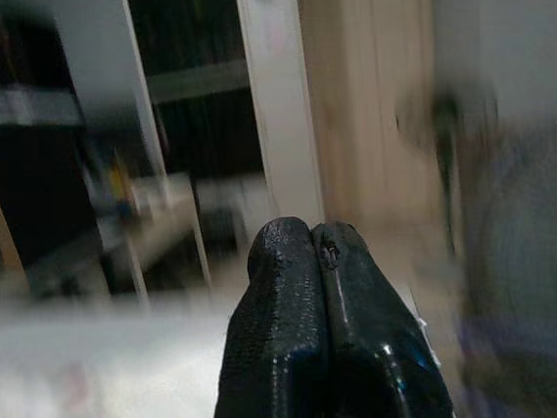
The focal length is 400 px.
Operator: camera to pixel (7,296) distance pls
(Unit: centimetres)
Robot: Roughly 83.5 cm.
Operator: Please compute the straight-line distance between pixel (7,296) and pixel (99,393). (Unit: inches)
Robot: ~22.6 in
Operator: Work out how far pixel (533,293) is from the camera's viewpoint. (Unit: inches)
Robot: It's about 22.2 in away.
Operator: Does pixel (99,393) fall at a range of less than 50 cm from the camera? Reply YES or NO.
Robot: YES
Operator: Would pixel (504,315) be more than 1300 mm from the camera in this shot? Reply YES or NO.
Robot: NO
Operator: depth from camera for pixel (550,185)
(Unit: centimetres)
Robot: Pixel (550,185) sits about 53.8 cm away.
